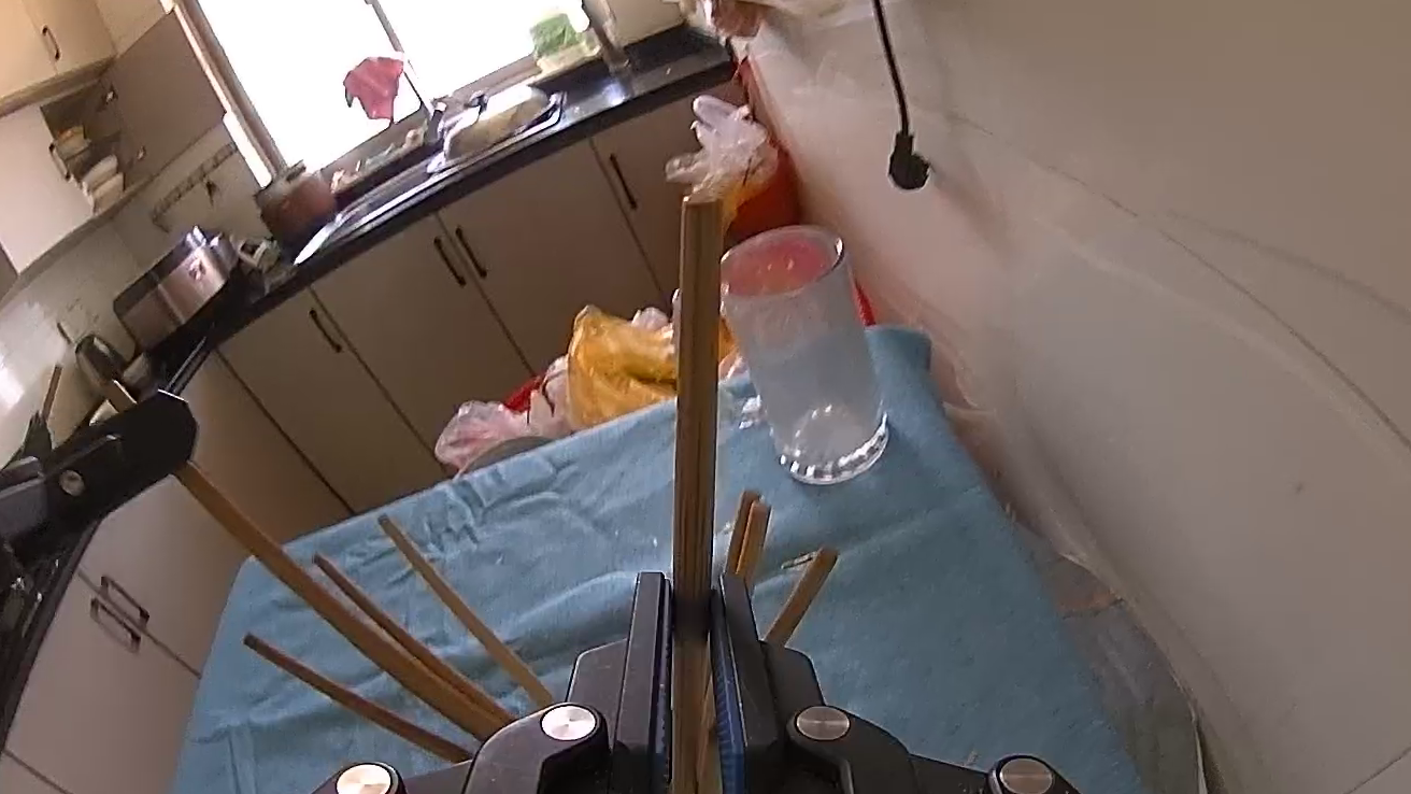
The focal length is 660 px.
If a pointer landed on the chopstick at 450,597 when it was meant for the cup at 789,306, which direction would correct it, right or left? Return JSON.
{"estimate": "right"}

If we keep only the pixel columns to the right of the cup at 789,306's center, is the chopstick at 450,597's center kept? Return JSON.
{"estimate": "no"}

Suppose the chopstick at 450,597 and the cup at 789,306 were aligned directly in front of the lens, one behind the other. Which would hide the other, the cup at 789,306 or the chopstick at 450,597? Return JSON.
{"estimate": "the chopstick"}

